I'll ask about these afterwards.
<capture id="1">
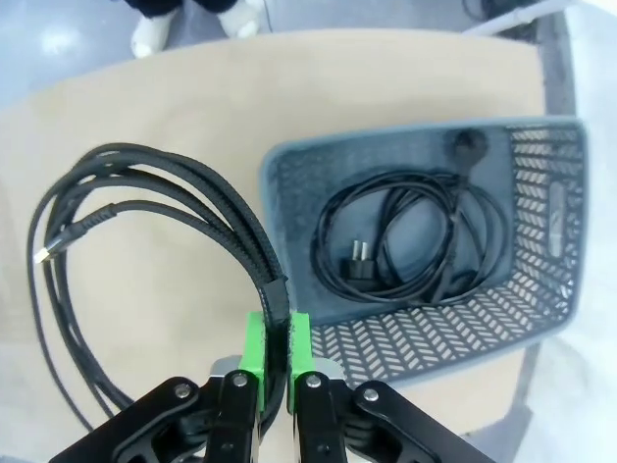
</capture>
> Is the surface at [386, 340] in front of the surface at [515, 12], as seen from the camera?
yes
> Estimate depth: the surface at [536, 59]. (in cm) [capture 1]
Depth: 35.4 cm.
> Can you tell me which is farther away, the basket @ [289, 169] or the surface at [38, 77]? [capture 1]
I think the surface at [38, 77].
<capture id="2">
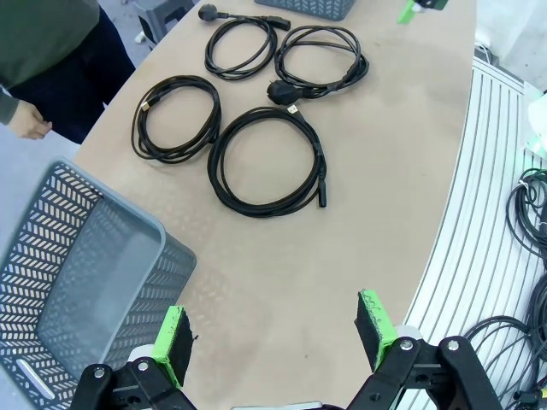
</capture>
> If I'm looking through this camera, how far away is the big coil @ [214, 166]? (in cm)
It's about 42.7 cm away.
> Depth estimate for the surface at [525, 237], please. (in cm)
The camera is 50.2 cm from the surface at [525, 237].
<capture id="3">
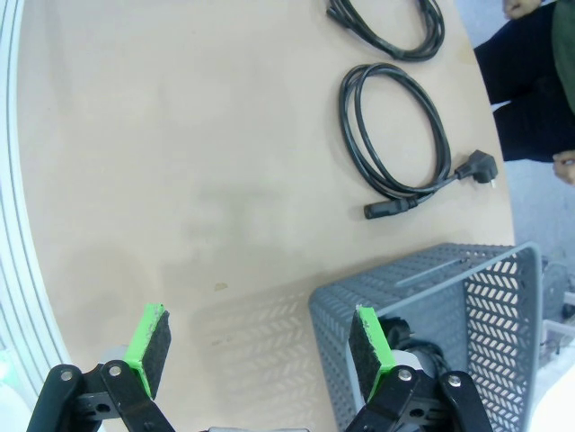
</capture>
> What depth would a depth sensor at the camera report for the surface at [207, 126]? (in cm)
The camera is 30.5 cm from the surface at [207, 126].
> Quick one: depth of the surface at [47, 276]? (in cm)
Maybe 27.3 cm.
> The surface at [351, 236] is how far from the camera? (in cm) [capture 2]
Somewhere near 39.8 cm.
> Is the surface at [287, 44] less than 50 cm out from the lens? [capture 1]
yes
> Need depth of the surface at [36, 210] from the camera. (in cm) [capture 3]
Roughly 26.8 cm.
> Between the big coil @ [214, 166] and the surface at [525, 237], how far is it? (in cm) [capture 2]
Close to 63.8 cm.
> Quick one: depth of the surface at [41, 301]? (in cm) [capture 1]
36.6 cm.
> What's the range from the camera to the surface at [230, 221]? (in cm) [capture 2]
Roughly 41.8 cm.
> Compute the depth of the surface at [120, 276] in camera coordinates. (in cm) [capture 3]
That's 29.2 cm.
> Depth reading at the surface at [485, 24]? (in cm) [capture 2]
Close to 125.0 cm.
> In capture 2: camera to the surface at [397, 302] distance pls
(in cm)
Its depth is about 36.8 cm.
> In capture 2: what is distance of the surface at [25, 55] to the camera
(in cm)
It's 47.0 cm away.
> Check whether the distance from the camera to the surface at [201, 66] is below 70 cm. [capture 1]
yes
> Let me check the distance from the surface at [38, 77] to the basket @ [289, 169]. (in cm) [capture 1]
Estimated: 135.1 cm.
